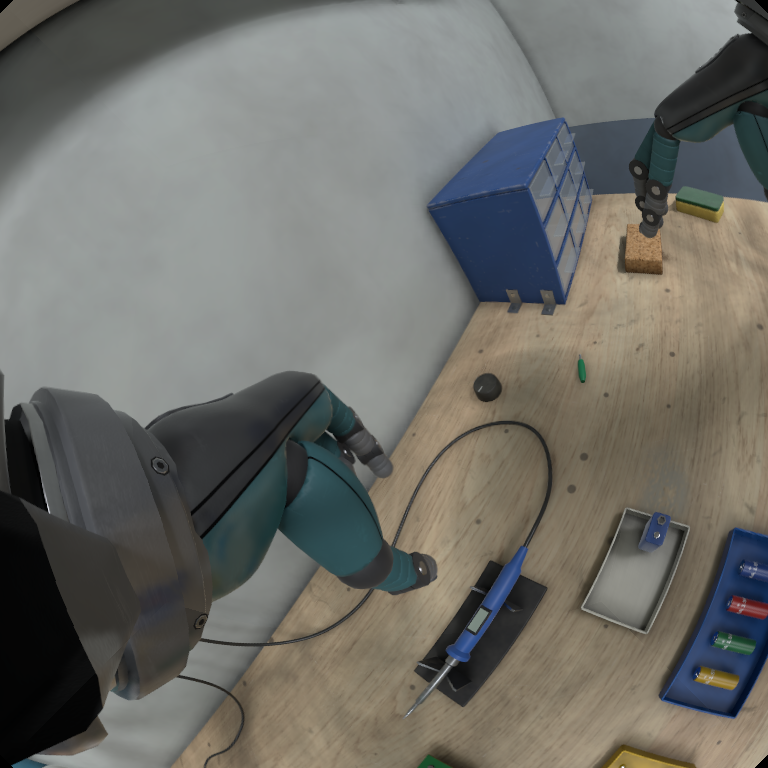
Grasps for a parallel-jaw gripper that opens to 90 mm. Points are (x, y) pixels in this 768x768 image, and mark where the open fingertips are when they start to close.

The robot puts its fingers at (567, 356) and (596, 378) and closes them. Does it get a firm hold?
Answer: No

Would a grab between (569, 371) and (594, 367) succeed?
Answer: Yes

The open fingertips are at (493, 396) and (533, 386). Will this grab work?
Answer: No

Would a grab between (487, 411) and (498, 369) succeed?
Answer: Yes

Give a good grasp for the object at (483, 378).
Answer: [[470, 400], [508, 378]]

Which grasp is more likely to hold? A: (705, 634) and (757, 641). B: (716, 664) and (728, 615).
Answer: A

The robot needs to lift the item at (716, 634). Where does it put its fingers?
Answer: [[721, 661], [739, 623]]

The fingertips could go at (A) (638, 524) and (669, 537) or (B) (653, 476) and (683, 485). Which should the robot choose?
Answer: A

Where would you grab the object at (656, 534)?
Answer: [[634, 527], [670, 541]]

